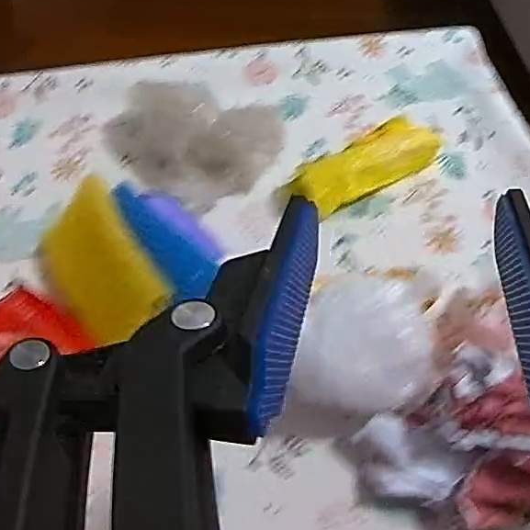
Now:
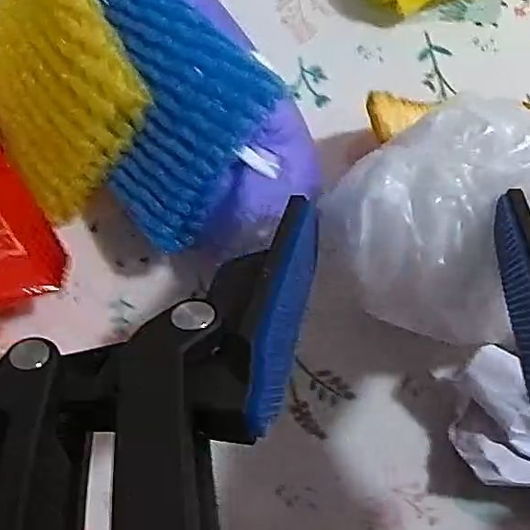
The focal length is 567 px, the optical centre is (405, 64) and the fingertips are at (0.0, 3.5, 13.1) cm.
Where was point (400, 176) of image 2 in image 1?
[322, 323]
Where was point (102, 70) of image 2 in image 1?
[141, 278]
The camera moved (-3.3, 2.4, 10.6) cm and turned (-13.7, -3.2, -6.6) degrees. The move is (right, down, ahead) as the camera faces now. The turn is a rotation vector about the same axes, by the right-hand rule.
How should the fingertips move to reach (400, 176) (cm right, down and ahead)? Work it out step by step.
Match in image 1: (322, 323)
Lens distortion: too large to triangulate
Estimated depth ≈ 11.8 cm
Right of the camera = (x - centre x) × depth / focal length = (400 - 405) × 11.8 / 567 = -0.1 cm
Down from the camera = (y - centre y) × depth / focal length = (176 - 64) × 11.8 / 567 = 2.3 cm
Offset = (right, down, depth) - fingertips = (-0.1, 2.3, 11.8) - (0.0, 3.5, 13.1) = (-0.1, -1.2, -1.3) cm
Between the fingers? maybe
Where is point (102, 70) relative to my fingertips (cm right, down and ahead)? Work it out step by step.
Match in image 1: (141, 278)
Lens distortion: too large to triangulate
Estimated depth ≈ 12.2 cm
Right of the camera ≈ -7.3 cm
Down from the camera ≈ 0.1 cm
Offset = (right, down, depth) - fingertips = (-7.3, 0.1, 12.2) - (0.0, 3.5, 13.1) = (-7.3, -3.4, -0.9) cm
Between the fingers? no
